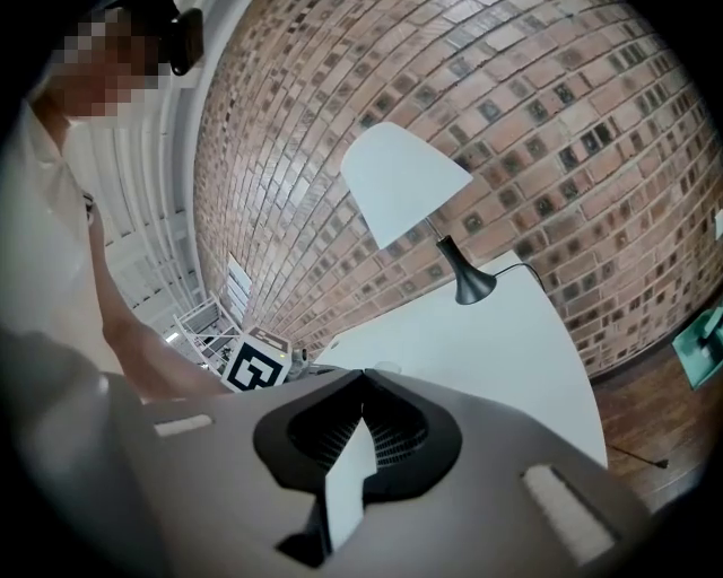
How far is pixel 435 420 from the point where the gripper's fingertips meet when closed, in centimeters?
6.4

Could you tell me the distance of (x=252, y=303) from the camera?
1284 mm

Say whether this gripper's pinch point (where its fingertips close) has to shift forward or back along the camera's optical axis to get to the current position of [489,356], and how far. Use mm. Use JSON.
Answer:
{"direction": "forward", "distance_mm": 82}

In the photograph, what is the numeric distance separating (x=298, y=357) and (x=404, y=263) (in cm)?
39.4

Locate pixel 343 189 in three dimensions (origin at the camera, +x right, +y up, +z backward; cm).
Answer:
(-5.8, 29.3, -46.6)

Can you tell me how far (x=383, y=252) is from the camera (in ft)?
1.686

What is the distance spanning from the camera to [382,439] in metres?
0.082

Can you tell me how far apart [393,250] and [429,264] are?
0.373 feet

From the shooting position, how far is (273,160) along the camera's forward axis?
51.5 cm

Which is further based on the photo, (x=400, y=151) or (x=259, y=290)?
(x=259, y=290)

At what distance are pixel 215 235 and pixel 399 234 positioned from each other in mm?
1521

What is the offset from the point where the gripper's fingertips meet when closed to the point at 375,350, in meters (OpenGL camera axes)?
(0.040, -0.119, -0.337)

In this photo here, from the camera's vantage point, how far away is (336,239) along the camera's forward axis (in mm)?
572

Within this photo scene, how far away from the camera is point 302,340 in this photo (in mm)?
1138

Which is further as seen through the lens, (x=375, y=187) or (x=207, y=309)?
(x=207, y=309)

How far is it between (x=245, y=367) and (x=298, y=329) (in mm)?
989

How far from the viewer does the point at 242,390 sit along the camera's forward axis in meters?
0.143

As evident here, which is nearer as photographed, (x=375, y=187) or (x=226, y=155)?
(x=375, y=187)

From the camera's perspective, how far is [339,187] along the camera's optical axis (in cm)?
46.9

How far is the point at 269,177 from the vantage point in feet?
1.850

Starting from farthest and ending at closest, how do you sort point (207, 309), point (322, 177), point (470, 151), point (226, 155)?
point (207, 309), point (226, 155), point (322, 177), point (470, 151)

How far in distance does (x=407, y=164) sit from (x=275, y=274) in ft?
2.858

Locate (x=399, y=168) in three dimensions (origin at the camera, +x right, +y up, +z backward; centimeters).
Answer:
(5.2, 17.3, -21.6)

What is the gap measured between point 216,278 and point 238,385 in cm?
209.3

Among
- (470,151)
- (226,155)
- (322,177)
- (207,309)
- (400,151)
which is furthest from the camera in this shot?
(207,309)

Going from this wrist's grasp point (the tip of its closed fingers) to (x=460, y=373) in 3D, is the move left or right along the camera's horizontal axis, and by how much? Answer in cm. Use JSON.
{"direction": "right", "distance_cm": 14.2}

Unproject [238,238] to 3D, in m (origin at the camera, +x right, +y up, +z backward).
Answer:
(-0.771, 0.301, -0.899)
